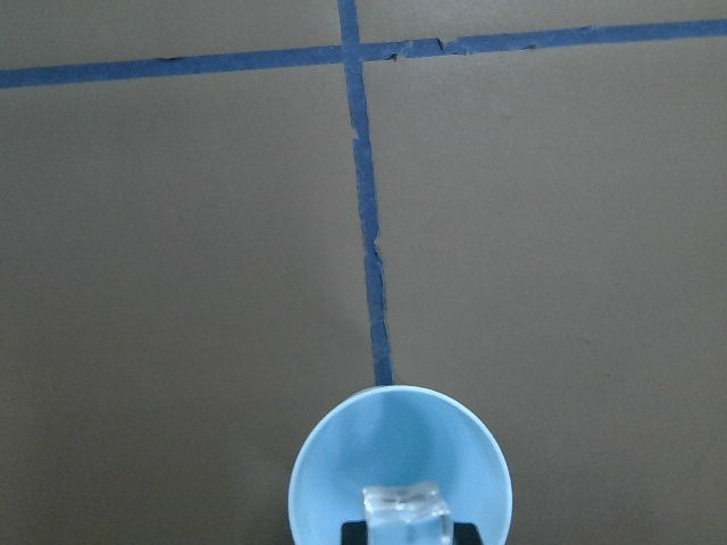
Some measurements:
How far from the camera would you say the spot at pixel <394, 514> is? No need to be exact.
168 millimetres
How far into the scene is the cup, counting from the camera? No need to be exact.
254 millimetres
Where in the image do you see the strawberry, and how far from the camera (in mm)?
not in frame
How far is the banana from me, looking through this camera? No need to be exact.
banana not visible
